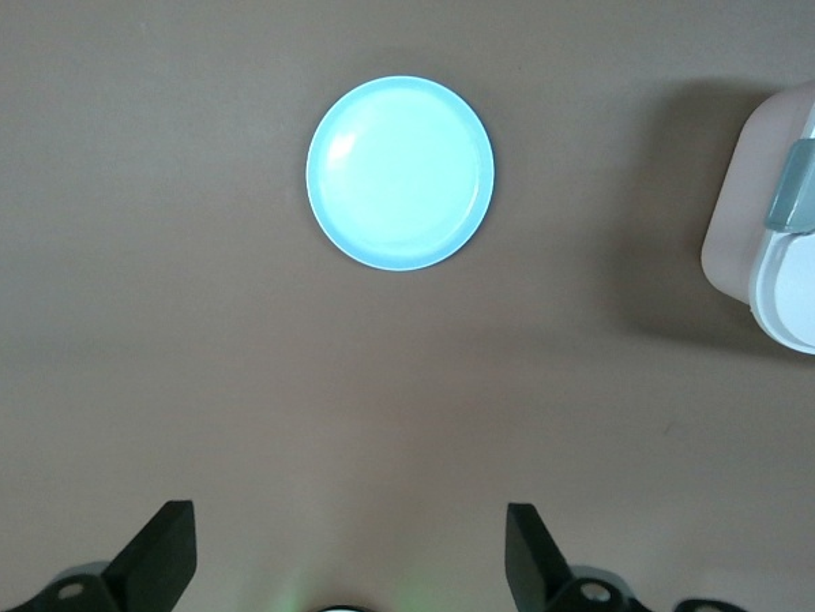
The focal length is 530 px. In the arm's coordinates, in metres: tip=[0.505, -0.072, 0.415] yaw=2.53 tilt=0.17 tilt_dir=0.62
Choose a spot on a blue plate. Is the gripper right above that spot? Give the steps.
Blue plate: pixel (401, 160)
Spot straight below the gripper: (395, 294)
Offset right in the image ≈ 0.009 m
Offset up in the image ≈ 0.138 m
Image right, in the arm's axes = (cos(yaw), sin(yaw)) = (cos(2.53), sin(2.53)) = (-0.819, 0.574)
Image up, in the arm's axes = (-sin(yaw), cos(yaw)) = (-0.574, -0.819)
Move = offset right · image right + offset up · image up = 0.009 · (-0.819, 0.574) + 0.138 · (-0.574, -0.819) = (-0.087, -0.108) m
New position = tip + move = (0.505, -0.072) + (-0.087, -0.108) = (0.418, -0.180) m
Length of the move = √((-0.087)² + (-0.108)²) = 0.139 m
Lined up (within 0.02 m)? 0.139 ≥ 0.02, so no
